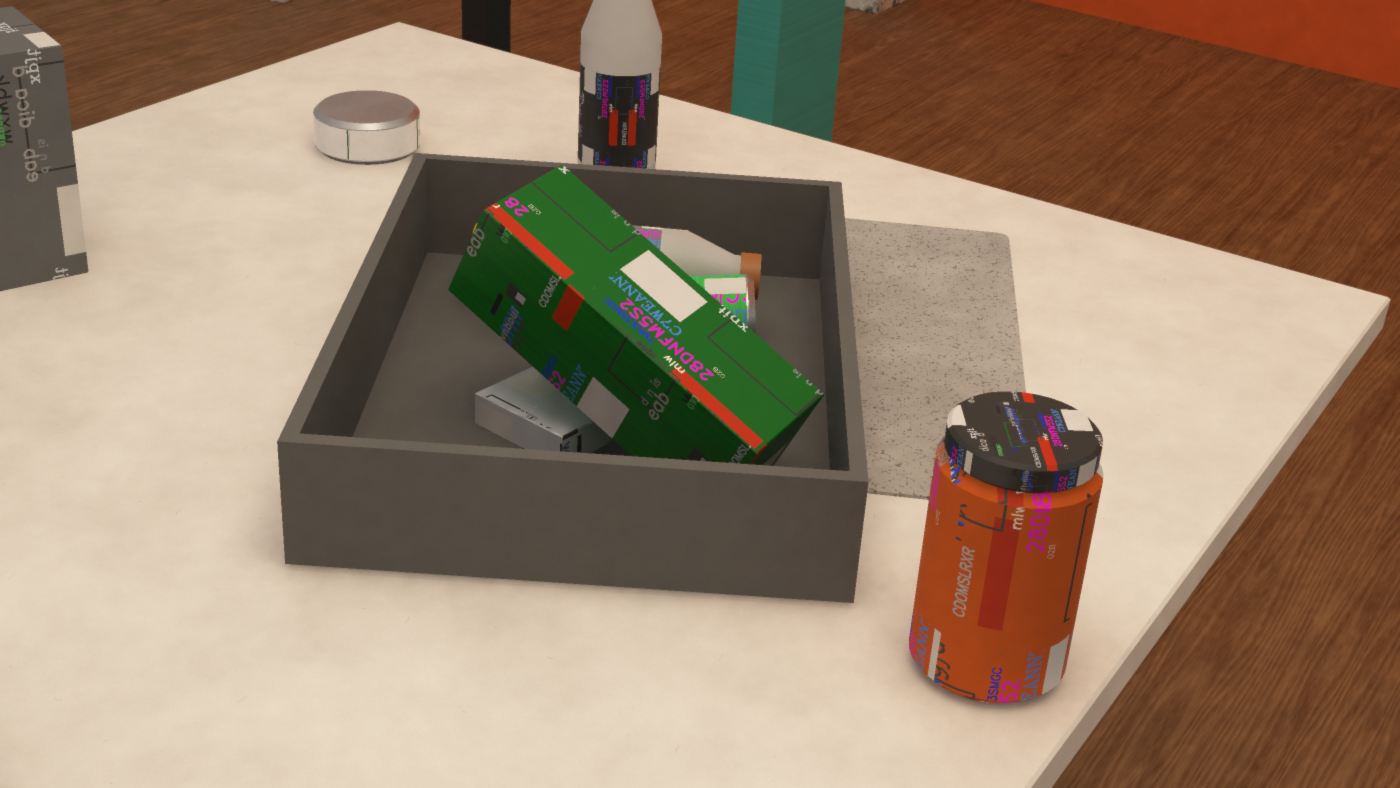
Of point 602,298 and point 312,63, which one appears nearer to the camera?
point 602,298

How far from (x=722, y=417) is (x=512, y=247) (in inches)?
5.91

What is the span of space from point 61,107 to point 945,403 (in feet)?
1.992

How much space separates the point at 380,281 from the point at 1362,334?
68.8 cm

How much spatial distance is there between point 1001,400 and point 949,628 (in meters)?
0.113

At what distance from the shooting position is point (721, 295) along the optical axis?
41.83 inches

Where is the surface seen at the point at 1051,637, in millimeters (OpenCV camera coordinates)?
(169, 117, 858)

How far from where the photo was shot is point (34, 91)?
115.6cm

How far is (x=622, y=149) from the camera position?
1335 millimetres

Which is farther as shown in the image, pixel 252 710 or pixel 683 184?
pixel 683 184

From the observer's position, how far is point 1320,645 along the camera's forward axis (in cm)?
209.2

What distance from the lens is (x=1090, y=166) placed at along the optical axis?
340.6cm

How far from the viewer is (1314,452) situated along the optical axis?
2.491 m

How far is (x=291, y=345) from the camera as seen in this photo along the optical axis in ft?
3.798

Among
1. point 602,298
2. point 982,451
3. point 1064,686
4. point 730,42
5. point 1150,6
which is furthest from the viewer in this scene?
point 1150,6

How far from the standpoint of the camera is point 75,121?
3302mm

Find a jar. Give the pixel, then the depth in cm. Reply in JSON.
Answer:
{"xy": [1006, 545], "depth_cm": 82.6}

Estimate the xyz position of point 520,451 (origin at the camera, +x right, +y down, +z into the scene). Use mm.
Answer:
(-91, 29, 910)
